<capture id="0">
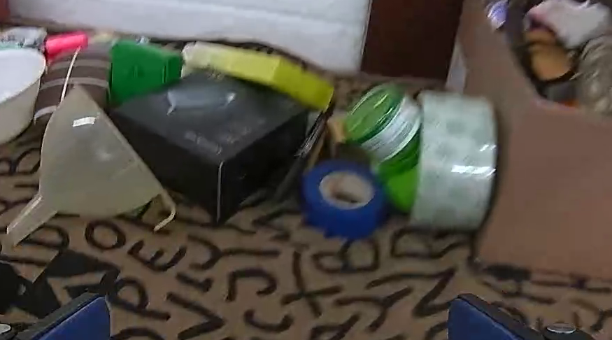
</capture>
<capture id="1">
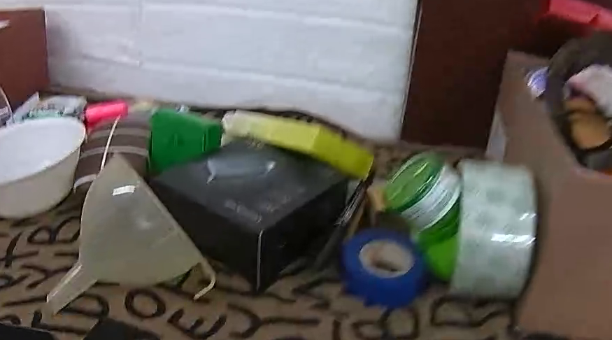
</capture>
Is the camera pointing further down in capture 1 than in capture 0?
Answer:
No.
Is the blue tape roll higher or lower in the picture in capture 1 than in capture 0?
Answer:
Lower.
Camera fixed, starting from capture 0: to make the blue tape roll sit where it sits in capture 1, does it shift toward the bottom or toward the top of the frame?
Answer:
Toward the bottom.
